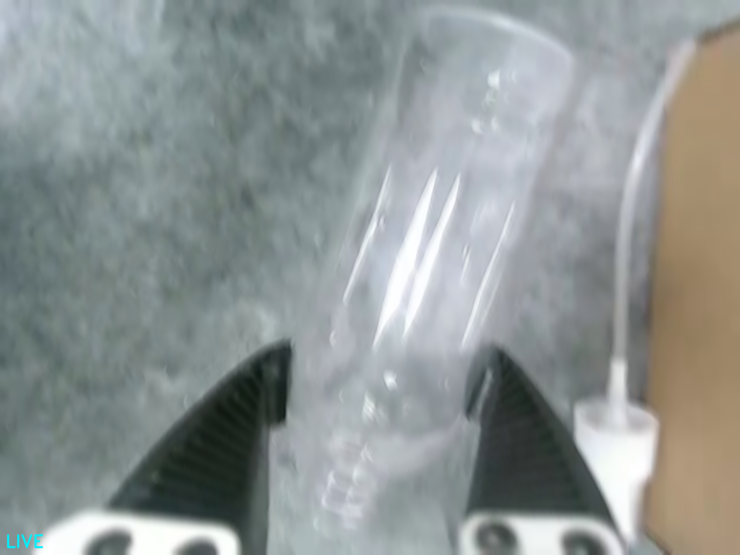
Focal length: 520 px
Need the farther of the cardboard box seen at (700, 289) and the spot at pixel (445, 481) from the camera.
spot at pixel (445, 481)
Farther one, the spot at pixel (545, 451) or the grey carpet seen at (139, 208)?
grey carpet seen at (139, 208)
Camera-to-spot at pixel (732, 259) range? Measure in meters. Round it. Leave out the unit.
0.14
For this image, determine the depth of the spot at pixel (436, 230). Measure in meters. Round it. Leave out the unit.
0.15
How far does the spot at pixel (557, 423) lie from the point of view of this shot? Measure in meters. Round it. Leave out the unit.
0.10
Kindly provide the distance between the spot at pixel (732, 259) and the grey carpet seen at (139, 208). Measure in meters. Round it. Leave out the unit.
0.16
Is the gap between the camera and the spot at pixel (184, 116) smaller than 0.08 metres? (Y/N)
N
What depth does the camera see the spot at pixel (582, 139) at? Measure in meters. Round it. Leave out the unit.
0.16
